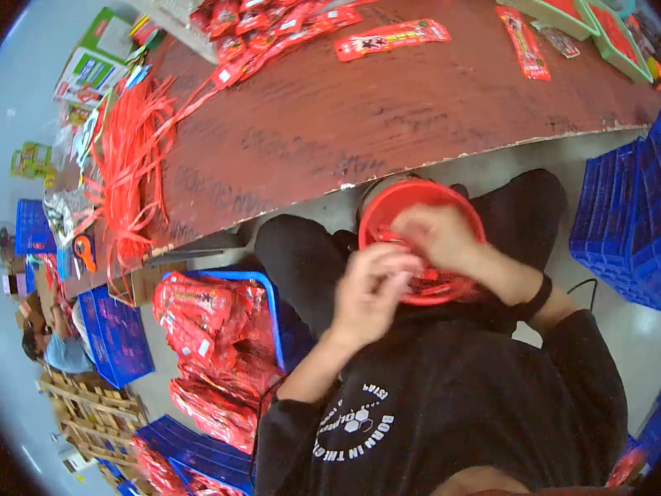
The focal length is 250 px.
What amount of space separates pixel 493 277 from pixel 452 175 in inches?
20.53

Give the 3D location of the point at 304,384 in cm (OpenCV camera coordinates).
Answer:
(-3.3, 17.0, 28.1)

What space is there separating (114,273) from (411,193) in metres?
0.990

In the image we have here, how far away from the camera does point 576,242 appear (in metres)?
0.567

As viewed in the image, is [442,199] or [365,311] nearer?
[365,311]

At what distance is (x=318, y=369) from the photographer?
282mm

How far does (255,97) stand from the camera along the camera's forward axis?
17.34 inches

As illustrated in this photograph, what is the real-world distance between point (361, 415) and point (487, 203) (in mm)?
614

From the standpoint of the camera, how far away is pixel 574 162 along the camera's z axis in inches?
21.42

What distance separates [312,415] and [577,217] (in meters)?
0.969

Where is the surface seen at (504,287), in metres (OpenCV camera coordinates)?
(0.219, 0.053, 0.264)

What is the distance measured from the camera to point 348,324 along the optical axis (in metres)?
0.263

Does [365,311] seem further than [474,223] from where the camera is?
No

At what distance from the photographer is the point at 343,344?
270mm

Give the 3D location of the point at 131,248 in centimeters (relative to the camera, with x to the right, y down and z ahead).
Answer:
(-51.2, 0.7, 50.6)

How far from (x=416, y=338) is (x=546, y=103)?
0.490m

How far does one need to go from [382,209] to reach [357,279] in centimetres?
23.9

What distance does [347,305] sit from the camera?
25.8 cm

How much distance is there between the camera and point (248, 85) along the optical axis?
1.454 ft

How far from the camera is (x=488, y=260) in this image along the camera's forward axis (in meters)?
0.268
